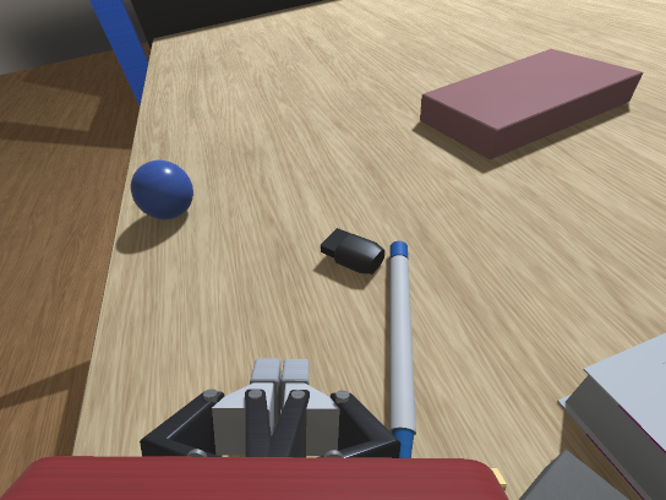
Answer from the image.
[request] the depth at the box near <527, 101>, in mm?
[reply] 281 mm or so.
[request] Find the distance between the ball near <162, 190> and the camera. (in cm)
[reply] 23.3 cm or so.
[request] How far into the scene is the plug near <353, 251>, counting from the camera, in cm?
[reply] Looks like 19.7 cm.
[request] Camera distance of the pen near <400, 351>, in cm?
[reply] Maybe 15.5 cm.
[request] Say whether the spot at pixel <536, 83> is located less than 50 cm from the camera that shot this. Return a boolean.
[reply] true
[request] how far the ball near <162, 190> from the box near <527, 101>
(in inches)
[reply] 10.3 in
